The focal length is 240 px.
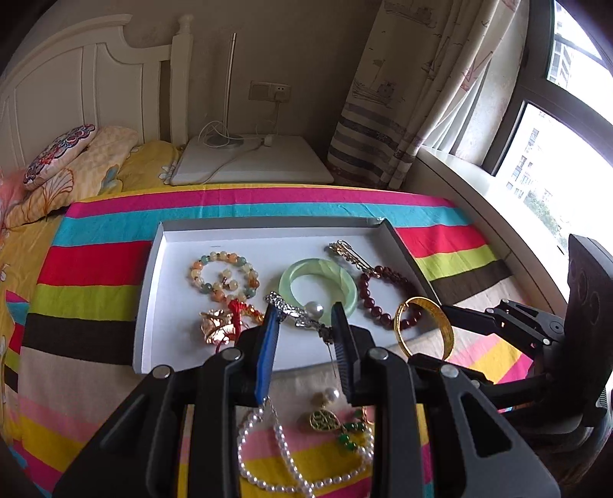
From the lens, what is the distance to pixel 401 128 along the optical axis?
2.135 feet

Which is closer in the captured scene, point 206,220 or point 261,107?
point 206,220

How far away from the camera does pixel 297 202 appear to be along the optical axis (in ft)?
1.154

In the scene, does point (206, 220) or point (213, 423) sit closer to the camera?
point (213, 423)

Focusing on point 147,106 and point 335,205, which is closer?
point 335,205

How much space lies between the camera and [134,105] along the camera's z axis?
628mm

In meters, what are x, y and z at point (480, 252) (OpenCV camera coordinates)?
(0.345, 0.001, 0.374)

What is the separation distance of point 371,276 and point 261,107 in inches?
35.91

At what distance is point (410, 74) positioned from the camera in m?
0.548

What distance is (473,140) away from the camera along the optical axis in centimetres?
62.2

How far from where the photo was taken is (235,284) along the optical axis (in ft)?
0.716

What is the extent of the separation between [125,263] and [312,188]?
30.4cm

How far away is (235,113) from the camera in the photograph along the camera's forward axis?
0.842 metres

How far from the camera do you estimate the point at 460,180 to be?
480 mm

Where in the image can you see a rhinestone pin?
(285, 306)

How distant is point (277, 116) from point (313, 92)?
0.632 feet

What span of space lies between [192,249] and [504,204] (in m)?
0.687

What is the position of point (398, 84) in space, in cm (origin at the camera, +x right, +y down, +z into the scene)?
(30.8, -55.7, 59.7)
